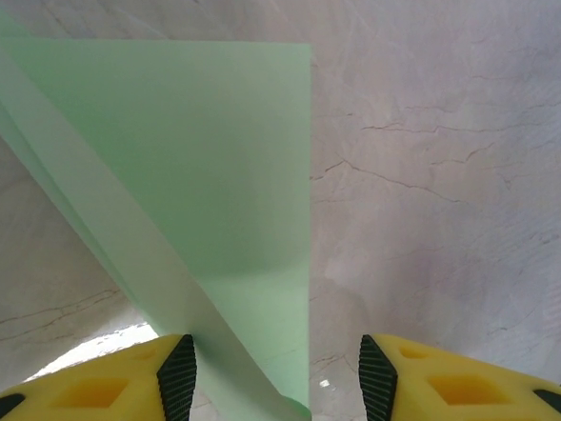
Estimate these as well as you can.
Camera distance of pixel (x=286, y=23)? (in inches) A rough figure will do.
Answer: It's roughly 5 in from the lens.
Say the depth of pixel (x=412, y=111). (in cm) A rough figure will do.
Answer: Estimated at 16 cm.
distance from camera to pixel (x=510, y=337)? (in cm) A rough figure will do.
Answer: Around 28 cm.
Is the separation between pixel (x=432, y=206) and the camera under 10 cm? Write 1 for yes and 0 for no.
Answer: 0
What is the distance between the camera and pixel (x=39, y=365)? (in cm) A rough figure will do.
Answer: Looks like 9 cm.
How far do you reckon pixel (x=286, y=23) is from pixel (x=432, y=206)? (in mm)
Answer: Close to 116 mm.
